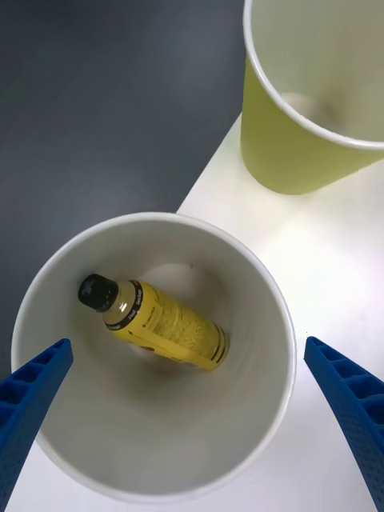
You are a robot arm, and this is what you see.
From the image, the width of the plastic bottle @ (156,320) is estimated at 0.061 m.
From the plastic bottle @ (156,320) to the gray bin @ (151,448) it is 0.111 m.
